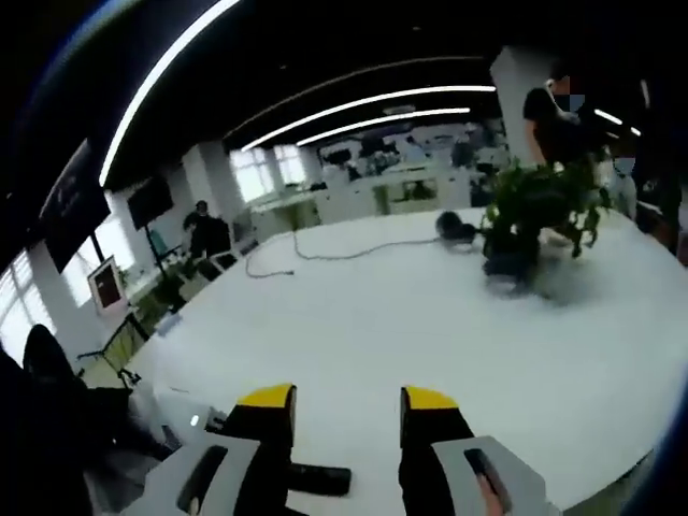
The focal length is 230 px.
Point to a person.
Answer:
[554,108]

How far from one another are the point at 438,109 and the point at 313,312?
5.161 meters

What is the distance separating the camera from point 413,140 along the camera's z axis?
159.68 inches

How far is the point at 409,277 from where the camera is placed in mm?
567

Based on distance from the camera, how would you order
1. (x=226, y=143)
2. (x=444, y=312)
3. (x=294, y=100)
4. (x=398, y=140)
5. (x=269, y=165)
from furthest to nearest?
(x=269, y=165), (x=398, y=140), (x=226, y=143), (x=294, y=100), (x=444, y=312)

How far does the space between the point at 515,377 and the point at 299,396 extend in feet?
1.122

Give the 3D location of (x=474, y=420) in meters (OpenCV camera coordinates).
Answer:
(0.169, 0.188, 0.217)

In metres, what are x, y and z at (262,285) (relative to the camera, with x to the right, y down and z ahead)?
(-0.282, 0.029, 0.749)

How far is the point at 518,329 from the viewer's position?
31.5 cm

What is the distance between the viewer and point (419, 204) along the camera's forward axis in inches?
124.30

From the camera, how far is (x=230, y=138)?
147.20 inches

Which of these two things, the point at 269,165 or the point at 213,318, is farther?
the point at 269,165

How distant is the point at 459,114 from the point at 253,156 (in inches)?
182.67

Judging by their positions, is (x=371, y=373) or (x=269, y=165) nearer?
(x=371, y=373)

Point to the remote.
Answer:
(319, 478)

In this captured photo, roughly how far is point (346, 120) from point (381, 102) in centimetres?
88.7

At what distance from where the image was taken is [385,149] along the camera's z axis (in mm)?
4316

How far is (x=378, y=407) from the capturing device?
0.283m

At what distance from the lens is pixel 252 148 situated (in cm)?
432.9

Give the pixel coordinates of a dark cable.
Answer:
(338, 258)

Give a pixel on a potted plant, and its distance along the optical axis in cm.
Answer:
[534, 215], 33.7 cm
